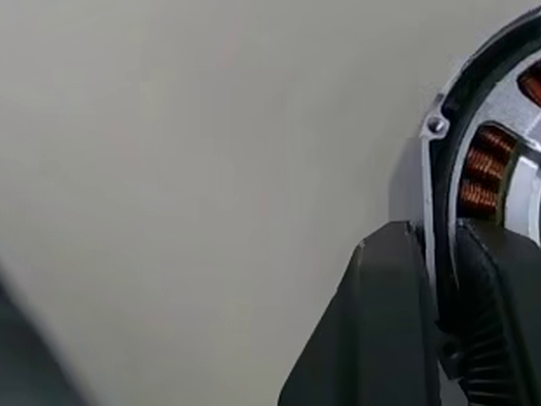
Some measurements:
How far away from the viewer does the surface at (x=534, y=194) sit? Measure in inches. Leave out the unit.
4.0
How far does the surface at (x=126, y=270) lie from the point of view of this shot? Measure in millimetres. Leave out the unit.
157
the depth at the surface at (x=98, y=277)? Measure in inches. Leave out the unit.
6.2
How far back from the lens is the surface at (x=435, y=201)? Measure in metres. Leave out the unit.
0.102
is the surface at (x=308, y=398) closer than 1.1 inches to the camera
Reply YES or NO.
NO
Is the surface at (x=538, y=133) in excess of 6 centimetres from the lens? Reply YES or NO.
YES
